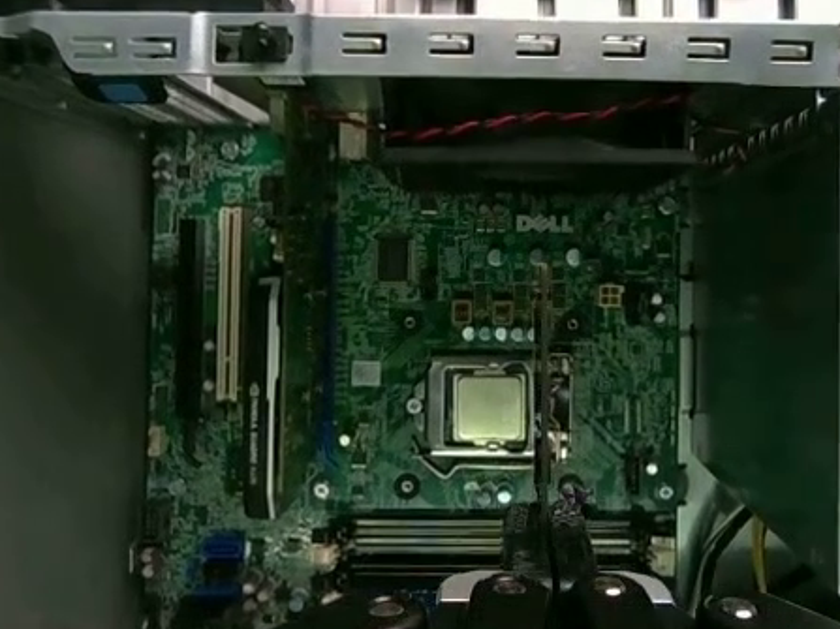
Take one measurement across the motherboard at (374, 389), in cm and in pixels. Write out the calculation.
True size ≈ 24.2 cm
Edges: (152, 391), (678, 387)
Size in the image = √((678 - 152)² + (391 - 387)²) = 526 px
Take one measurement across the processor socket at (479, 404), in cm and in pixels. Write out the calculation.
True size ≈ 4.6 cm
Edges: (479, 357), (479, 459)
Size in the image = 459 - 357 = 102 px
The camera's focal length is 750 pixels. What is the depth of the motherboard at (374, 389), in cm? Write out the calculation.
Depth = focal length · true size / size in the image = 750 · 24.2 / 526 = 34.5 cm
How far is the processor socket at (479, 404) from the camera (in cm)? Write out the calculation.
Depth = focal length · true size / size in the image = 750 · 4.6 / 102 = 33.8 cm
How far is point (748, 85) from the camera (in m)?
0.195
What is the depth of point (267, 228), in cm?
34.0
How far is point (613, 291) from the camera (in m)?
0.345
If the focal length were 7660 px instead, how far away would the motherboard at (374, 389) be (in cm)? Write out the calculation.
Depth = focal length · true size / size in the image = 7660 · 24.2 / 526 = 352.4 cm
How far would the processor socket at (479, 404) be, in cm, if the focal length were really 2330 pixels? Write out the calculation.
Depth = focal length · true size / size in the image = 2330 · 4.6 / 102 = 105.1 cm
